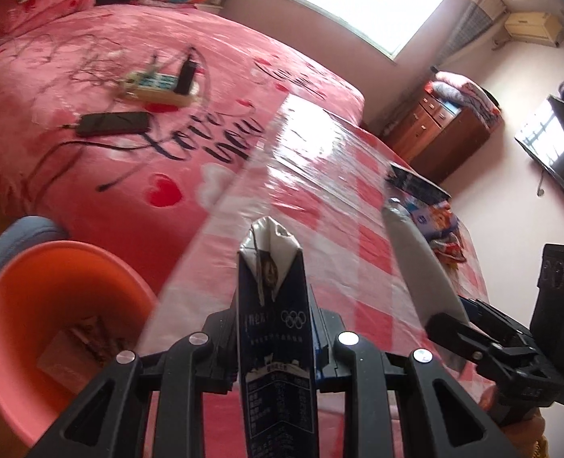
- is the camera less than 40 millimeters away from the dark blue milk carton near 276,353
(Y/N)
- N
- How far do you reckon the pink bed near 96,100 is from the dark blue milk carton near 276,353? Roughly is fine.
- 533 millimeters
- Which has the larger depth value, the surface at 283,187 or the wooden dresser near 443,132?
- The wooden dresser near 443,132
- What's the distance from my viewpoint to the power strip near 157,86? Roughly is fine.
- 405 millimeters
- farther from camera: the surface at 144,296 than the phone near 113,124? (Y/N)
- N
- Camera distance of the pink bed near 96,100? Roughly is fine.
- 333 millimeters
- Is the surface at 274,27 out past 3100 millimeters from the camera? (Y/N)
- N
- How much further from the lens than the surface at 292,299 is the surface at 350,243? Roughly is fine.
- 188 millimeters
